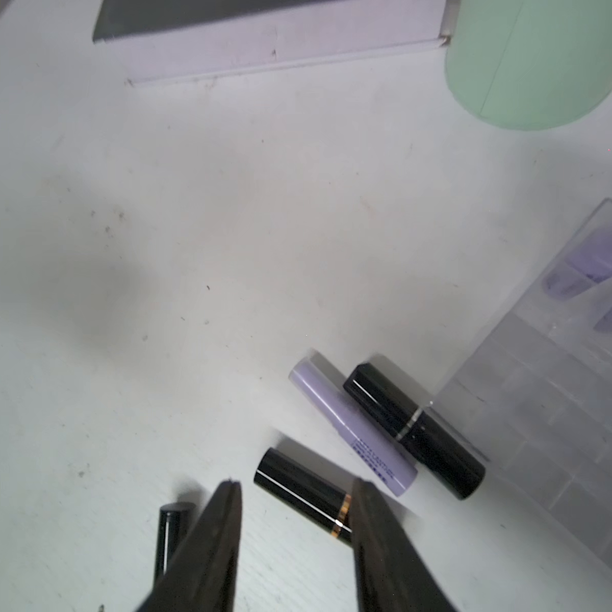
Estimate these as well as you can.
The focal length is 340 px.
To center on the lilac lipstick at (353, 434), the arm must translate right.
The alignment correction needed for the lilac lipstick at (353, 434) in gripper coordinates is 3.3 cm right and 5.1 cm down.
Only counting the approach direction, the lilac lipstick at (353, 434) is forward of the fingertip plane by 7.2 cm.
